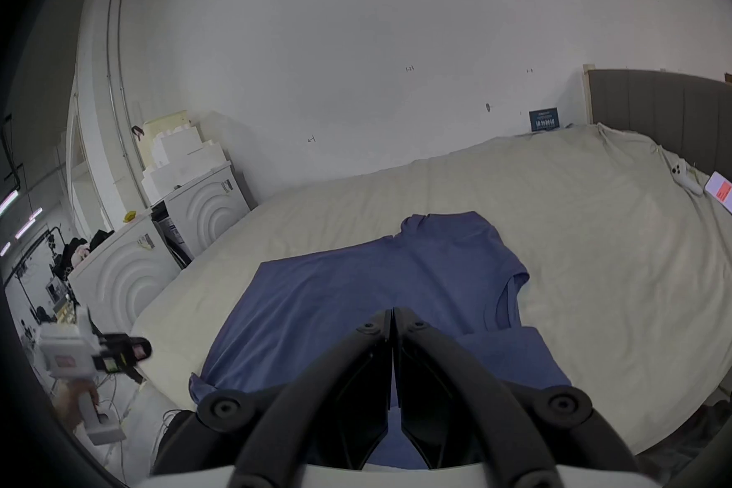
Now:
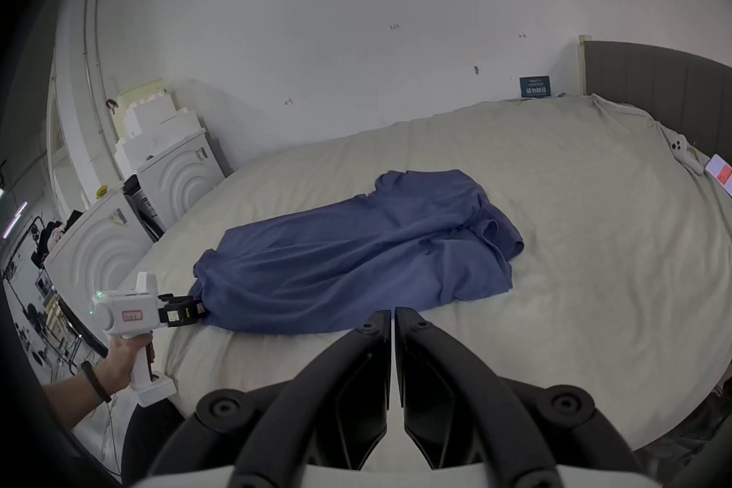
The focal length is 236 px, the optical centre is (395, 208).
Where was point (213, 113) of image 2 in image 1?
[237, 147]
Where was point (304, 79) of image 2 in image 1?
[326, 119]
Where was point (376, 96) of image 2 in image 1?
[395, 136]
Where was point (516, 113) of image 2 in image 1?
[526, 149]
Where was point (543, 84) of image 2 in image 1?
[552, 116]
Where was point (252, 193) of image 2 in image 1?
[282, 229]
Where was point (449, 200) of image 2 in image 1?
[466, 241]
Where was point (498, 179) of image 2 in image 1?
[509, 220]
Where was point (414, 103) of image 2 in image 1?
[431, 141]
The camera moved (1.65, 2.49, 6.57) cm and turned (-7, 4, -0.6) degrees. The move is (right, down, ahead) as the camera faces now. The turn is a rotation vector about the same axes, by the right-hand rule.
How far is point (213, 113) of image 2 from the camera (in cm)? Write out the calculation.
Same point in image 1: (237, 147)
Lens distortion: too large to triangulate
Depth: about 115.6 cm
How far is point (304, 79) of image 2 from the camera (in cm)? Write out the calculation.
Same point in image 1: (326, 119)
Lens distortion: too large to triangulate
Depth: about 105.2 cm
